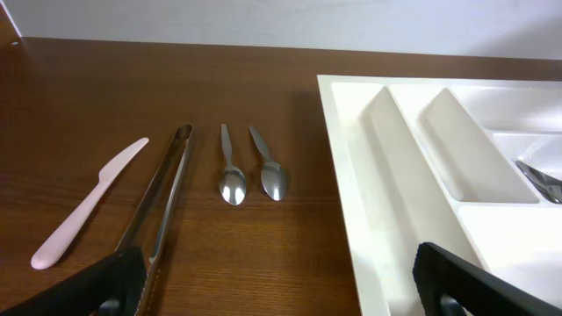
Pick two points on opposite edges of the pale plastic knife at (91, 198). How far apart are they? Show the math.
True size ≈ 16.6 cm
Edge pixels: (36, 269), (139, 139)
Apparent size = sqrt((139 - 36)^2 + (269 - 139)^2) = 166 px
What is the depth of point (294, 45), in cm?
58.3
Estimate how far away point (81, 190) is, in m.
0.294
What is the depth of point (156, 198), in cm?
28.9
